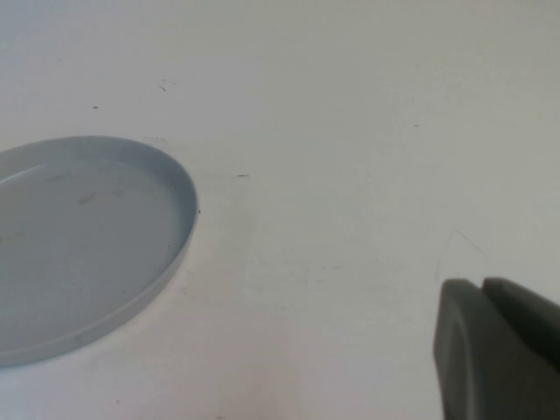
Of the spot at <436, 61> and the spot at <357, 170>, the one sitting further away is the spot at <436, 61>.
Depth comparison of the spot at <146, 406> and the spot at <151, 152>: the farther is the spot at <151, 152>.
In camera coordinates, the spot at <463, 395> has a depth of 10 cm.
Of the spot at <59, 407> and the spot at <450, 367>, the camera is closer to the spot at <450, 367>.
